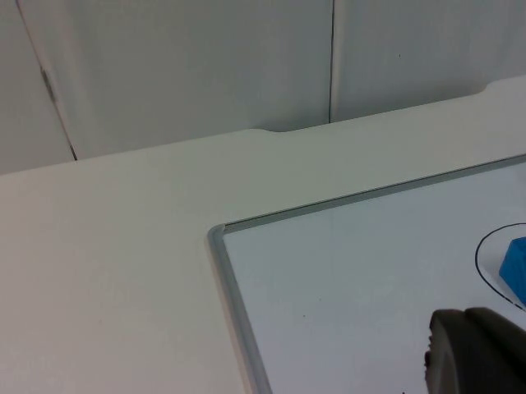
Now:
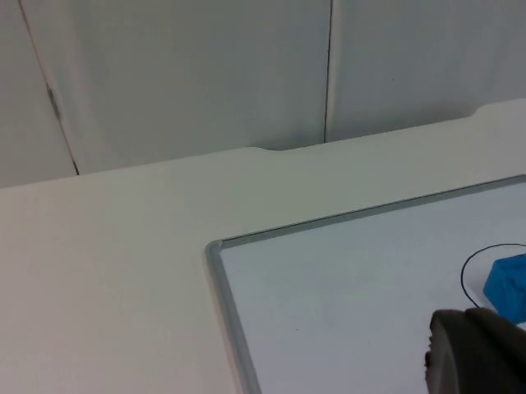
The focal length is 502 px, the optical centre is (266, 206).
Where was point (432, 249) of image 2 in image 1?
[444, 230]
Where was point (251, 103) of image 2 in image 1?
[252, 83]
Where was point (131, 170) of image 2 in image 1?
[130, 154]
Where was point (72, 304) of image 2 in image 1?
[72, 292]
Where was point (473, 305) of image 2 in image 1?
[487, 290]
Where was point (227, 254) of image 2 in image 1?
[230, 239]
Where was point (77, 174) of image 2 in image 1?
[75, 159]
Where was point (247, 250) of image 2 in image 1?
[252, 235]
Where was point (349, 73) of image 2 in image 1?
[354, 50]
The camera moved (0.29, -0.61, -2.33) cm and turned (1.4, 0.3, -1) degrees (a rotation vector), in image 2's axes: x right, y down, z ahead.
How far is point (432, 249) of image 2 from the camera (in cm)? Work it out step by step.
Match in image 1: (444, 230)
Lens distortion: small
Corrected for the turn = (444, 230) rotated by (-1.4, -0.3, 1) degrees = (441, 245)
Shift in x = 441 - 432 = 9 px, too small to triangulate
Depth ≈ 60.5 cm
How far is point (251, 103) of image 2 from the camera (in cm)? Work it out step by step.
Match in image 1: (252, 83)
Lens distortion: small
Corrected for the turn = (252, 83) rotated by (-1.4, -0.3, 1) degrees = (251, 96)
Shift in y = 96 - 103 = -7 px, too small to triangulate
Depth ≈ 77.2 cm
